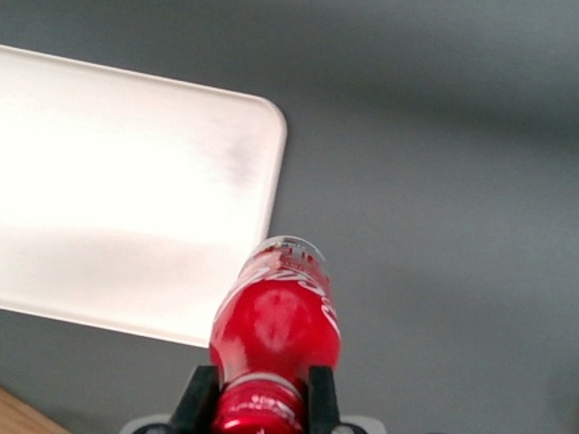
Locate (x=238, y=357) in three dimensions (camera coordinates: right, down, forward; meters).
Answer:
(-0.016, 0.044, 0.159)

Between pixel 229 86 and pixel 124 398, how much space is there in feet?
1.155

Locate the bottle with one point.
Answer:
(271, 372)

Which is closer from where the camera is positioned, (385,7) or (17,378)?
(385,7)

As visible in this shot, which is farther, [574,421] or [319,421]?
[574,421]

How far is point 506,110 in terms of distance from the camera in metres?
0.529

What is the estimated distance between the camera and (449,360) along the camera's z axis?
1.833 feet

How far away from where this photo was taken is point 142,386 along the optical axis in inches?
21.71

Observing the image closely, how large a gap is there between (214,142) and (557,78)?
0.359 metres

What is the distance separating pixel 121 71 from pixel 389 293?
360 millimetres

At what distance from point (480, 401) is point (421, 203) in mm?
233

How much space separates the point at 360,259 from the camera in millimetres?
542

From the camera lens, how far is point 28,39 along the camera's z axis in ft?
1.659

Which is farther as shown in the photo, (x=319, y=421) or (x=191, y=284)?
(x=191, y=284)

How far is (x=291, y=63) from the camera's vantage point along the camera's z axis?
1.694 ft

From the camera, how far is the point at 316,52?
51.6 cm

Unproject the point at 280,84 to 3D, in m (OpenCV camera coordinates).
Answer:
(-0.009, -0.134, 0.519)

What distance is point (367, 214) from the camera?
0.537 metres
